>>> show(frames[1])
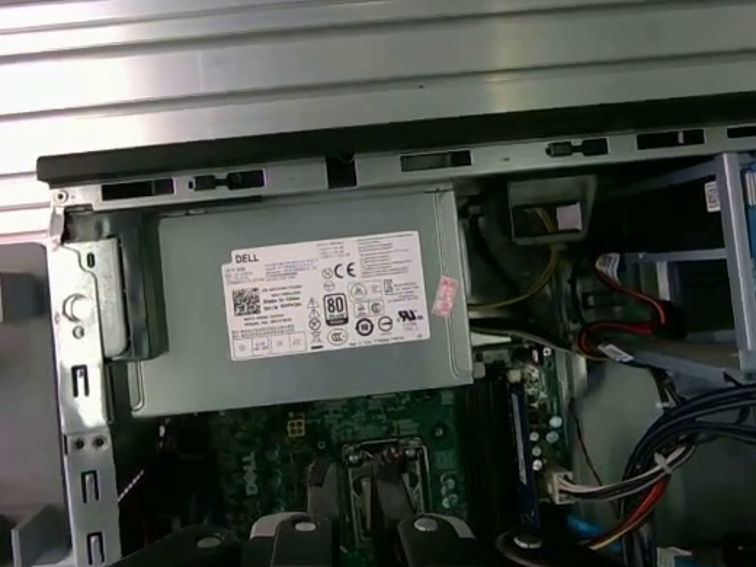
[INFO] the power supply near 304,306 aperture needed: 7.8cm
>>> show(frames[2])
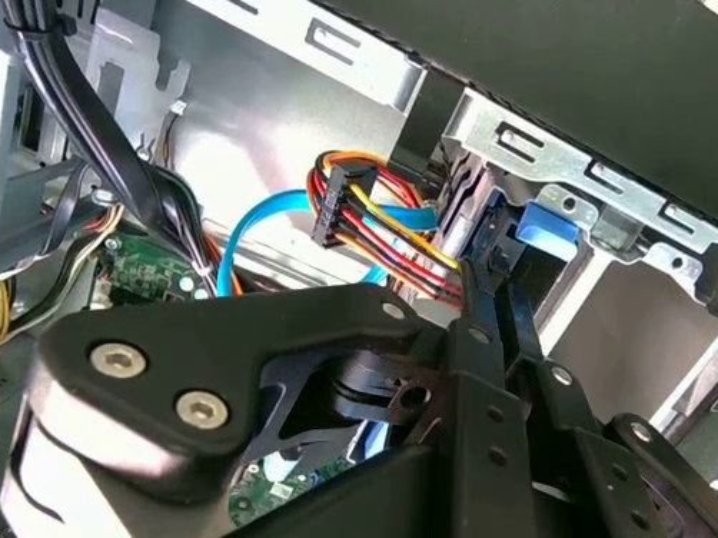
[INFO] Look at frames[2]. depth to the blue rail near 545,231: 14.9cm
